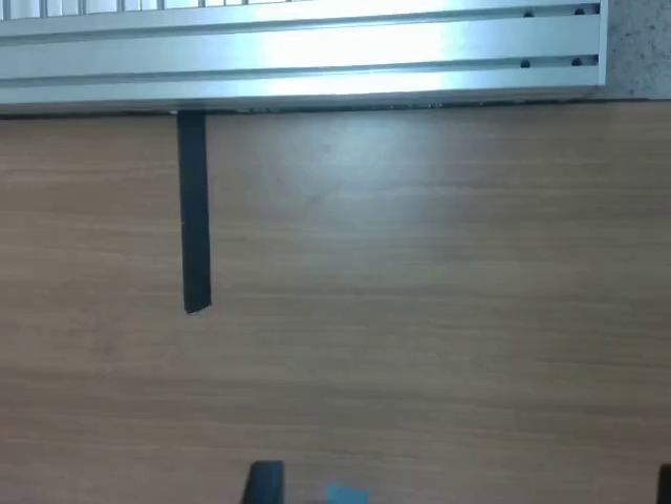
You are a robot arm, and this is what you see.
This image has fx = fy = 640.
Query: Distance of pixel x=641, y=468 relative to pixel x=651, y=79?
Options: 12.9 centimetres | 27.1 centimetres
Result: 27.1 centimetres
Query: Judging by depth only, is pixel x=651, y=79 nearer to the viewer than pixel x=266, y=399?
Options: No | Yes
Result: Yes
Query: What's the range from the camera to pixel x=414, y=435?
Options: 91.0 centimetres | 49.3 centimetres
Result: 49.3 centimetres
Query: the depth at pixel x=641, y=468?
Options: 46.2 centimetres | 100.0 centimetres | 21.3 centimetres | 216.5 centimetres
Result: 46.2 centimetres
